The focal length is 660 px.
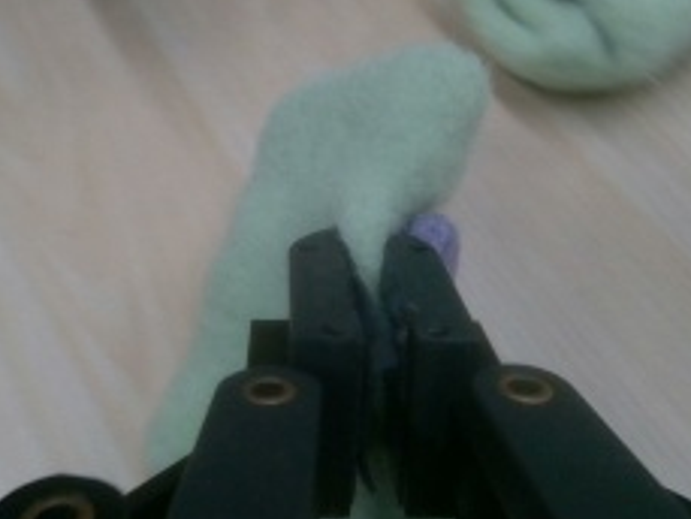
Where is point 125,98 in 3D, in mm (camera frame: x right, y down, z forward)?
(-68, -50, 196)

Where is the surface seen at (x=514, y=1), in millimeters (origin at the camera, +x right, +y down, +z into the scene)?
(46, -70, 180)

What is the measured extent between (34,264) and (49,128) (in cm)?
4.6

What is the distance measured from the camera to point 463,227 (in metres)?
0.17

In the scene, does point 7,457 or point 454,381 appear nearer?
point 454,381

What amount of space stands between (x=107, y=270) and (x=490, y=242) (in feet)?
0.33

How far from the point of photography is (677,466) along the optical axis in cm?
14.3

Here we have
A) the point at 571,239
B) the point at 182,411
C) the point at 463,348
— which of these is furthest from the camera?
the point at 571,239

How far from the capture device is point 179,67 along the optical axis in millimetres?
200

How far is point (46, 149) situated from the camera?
0.19 m

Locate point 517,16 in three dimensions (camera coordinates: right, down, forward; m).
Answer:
(0.046, -0.066, 0.180)

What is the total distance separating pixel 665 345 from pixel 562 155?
0.06 meters

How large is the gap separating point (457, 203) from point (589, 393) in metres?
0.06

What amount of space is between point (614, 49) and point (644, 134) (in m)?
0.02

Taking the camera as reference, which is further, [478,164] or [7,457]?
[478,164]

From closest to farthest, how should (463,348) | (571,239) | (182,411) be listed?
(463,348) → (182,411) → (571,239)

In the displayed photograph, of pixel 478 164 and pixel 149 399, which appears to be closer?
pixel 149 399

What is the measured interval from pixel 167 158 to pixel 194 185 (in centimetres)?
1.3

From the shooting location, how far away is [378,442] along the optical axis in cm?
8.8

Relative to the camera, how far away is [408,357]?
0.08 m

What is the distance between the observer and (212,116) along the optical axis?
0.626ft

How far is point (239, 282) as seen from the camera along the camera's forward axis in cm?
15.6

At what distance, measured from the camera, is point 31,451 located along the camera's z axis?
151 millimetres
